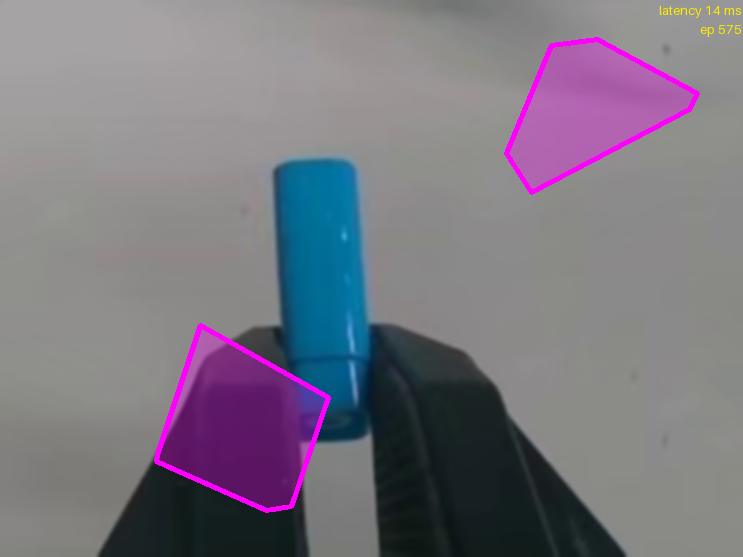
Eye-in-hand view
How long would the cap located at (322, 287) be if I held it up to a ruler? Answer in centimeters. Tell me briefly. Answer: Best guess, 3.3cm.
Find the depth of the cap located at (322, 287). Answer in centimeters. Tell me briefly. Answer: It's 9.9cm away.
